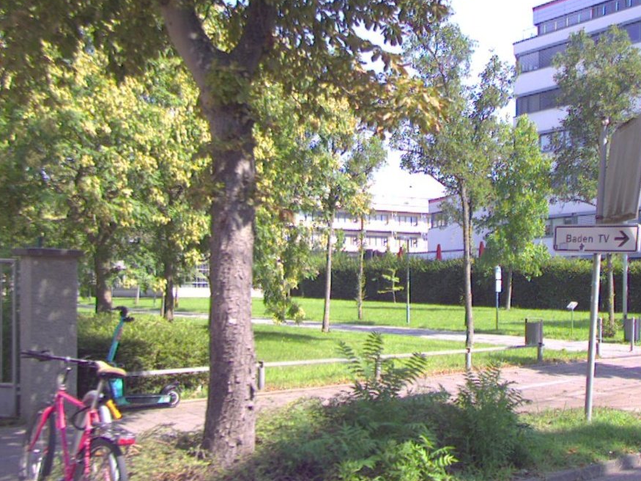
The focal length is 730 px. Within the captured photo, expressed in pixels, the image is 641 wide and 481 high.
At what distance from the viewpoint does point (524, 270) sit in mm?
47429

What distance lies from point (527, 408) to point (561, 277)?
3895 centimetres

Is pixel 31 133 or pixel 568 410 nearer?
pixel 568 410

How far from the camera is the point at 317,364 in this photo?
42.0 ft

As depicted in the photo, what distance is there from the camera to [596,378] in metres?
11.9

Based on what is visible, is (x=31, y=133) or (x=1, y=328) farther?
(x=31, y=133)

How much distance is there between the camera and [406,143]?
16.9m

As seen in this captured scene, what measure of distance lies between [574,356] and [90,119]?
10523 millimetres

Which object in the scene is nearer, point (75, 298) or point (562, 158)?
point (75, 298)

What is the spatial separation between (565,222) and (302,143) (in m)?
6.78

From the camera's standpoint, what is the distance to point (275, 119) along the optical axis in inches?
211

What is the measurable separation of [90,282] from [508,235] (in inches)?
1309

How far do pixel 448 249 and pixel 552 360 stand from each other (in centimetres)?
5040

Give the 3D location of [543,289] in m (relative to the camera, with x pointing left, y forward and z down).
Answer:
(-14.47, 46.54, 3.05)

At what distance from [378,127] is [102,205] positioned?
5.70 metres

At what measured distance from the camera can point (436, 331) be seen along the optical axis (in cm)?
2317

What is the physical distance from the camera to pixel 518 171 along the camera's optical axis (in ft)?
131

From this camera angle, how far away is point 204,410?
341 inches

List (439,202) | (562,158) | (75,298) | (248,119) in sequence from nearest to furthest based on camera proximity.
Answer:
1. (248,119)
2. (75,298)
3. (562,158)
4. (439,202)

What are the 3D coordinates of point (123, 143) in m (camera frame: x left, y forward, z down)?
(2.87, 10.92, -1.36)

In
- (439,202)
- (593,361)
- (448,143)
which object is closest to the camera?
(593,361)

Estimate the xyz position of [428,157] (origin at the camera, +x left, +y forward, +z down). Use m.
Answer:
(-2.78, 18.68, -2.02)

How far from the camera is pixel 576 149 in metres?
21.8
